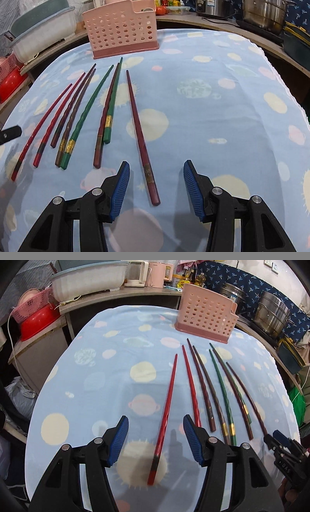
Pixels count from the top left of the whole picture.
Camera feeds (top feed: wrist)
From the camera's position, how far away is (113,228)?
0.094 meters

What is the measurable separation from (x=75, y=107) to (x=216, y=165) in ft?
0.723

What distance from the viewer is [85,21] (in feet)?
0.825

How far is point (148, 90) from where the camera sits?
21.0 cm

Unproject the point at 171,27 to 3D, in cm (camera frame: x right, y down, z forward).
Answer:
(9.5, -57.1, 65.5)

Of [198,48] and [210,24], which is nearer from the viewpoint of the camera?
[198,48]

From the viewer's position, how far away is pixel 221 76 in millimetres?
208

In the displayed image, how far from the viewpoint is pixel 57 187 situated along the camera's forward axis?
4.87 inches

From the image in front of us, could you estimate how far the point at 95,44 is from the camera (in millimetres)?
306

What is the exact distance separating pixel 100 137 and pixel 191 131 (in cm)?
10.6

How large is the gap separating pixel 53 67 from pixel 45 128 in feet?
1.155

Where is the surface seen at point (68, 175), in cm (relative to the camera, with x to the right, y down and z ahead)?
(-10.3, 5.7, 13.4)

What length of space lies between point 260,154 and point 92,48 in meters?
0.421

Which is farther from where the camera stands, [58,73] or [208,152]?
[58,73]

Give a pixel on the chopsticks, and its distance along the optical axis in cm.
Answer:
(141, 141), 15.0 cm

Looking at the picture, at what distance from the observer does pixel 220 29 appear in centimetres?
44.7

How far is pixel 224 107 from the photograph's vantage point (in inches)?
6.51

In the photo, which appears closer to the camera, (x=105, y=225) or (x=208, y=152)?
(x=105, y=225)
